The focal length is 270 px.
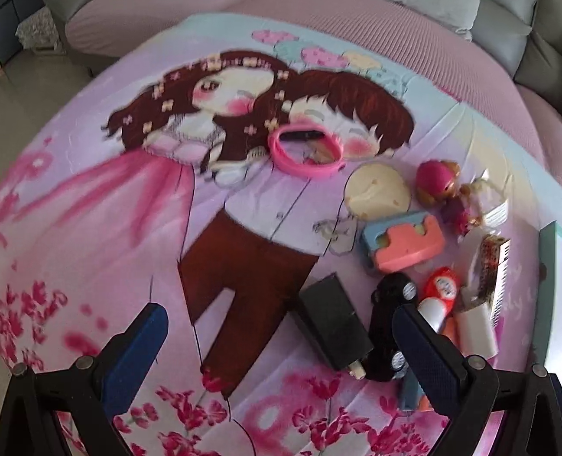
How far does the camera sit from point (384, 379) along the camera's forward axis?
135mm

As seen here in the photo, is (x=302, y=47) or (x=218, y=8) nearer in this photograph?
(x=302, y=47)

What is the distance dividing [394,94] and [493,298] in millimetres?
249

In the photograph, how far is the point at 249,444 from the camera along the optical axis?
126 mm

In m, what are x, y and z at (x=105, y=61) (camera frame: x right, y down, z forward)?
(-0.594, -0.571, 0.627)

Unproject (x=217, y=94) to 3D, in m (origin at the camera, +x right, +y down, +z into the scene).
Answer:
(-0.064, -0.135, 0.241)

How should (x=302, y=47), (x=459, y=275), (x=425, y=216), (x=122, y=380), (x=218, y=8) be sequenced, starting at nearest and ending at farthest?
(x=122, y=380)
(x=459, y=275)
(x=425, y=216)
(x=302, y=47)
(x=218, y=8)

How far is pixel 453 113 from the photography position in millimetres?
280

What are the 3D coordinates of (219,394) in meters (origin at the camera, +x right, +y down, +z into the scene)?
(-0.038, 0.105, 0.140)

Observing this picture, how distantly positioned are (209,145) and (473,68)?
0.581 metres

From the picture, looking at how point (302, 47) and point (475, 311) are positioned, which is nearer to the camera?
point (475, 311)

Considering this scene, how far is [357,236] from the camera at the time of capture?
198mm

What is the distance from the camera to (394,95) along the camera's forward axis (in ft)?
0.893

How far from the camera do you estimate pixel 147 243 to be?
17.5 cm

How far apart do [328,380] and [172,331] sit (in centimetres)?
10.7

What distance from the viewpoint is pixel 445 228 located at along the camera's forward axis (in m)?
0.208

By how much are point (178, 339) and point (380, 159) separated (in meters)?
0.223

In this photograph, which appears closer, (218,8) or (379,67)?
(379,67)

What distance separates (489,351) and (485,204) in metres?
0.123

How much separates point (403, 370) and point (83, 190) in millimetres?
281

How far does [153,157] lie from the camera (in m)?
0.208

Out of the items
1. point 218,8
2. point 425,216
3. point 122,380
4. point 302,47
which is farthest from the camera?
point 218,8

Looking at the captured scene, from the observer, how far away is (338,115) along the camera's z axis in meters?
0.244
